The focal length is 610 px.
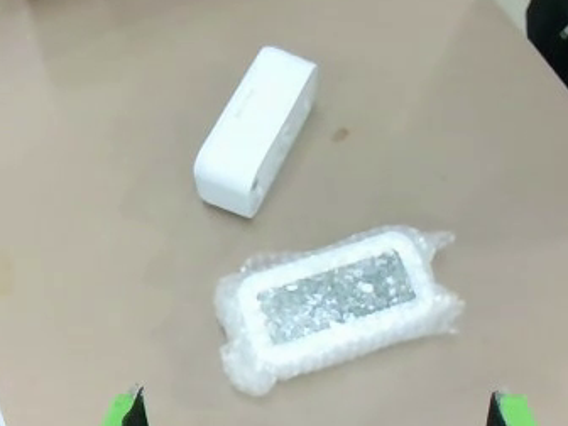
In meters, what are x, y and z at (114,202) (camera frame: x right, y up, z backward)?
(-0.146, 0.010, -0.515)

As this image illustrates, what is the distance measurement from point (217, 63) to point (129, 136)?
0.365 ft

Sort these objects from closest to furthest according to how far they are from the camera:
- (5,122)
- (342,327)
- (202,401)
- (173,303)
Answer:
(342,327) < (202,401) < (173,303) < (5,122)

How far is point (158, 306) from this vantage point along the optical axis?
18.74 inches

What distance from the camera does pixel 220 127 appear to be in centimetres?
46.3

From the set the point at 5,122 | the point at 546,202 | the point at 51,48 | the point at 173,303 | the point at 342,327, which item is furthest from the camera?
the point at 51,48

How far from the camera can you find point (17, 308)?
0.474 meters

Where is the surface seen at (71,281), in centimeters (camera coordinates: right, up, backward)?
(-17.5, -5.6, -48.4)

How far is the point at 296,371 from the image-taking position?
41.2 cm

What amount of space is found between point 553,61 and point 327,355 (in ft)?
1.732

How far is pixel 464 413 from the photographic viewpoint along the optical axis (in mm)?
440

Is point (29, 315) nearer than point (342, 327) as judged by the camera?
No

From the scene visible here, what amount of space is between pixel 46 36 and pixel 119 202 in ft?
0.735

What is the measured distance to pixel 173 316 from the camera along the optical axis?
1.550ft

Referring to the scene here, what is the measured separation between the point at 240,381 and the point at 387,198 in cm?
20.4

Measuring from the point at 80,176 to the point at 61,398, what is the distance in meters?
0.195

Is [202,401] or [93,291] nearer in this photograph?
[202,401]

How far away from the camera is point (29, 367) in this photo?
0.453 meters

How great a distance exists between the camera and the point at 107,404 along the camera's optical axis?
44.1cm

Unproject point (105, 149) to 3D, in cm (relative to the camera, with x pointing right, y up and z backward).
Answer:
(-16.1, 5.8, -53.8)

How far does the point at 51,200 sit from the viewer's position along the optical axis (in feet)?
1.694

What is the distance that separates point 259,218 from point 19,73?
0.298 m

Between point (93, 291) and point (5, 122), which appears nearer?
point (93, 291)
